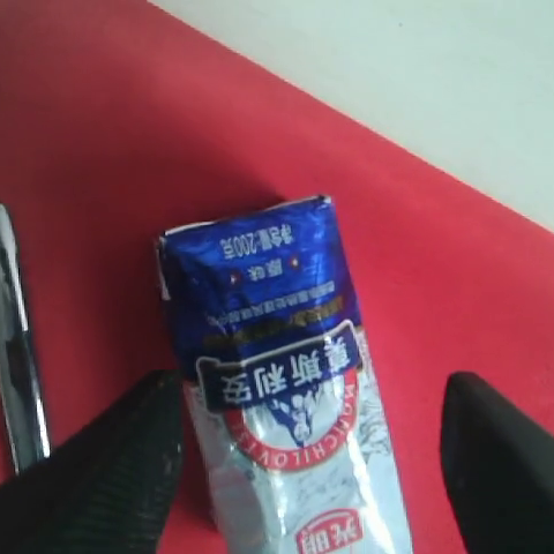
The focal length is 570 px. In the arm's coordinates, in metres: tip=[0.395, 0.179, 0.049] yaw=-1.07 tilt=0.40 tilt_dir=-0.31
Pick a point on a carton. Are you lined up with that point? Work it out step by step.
Carton: pixel (279, 347)
Going straight down, the gripper lands at: (283, 378)
Offset right in the picture ≈ -0.002 m
Offset up in the picture ≈ 0.008 m
Picture right, in the arm's axes = (cos(yaw), sin(yaw)) = (cos(-1.07), sin(-1.07)) = (0.480, -0.877)
Picture up, in the arm's axes = (-sin(yaw), cos(yaw)) = (0.877, 0.480)
Move = offset right × picture right + offset up × picture up = -0.002 × (0.480, -0.877) + 0.008 × (0.877, 0.480) = (0.006, 0.006) m
Goal = tip + move = (0.395, 0.179) + (0.006, 0.006) = (0.401, 0.185) m
Length of the move = √(0.006² + 0.006²) = 0.008 m
Lined up (within 0.02 m)? 0.008 < 0.02, so yes
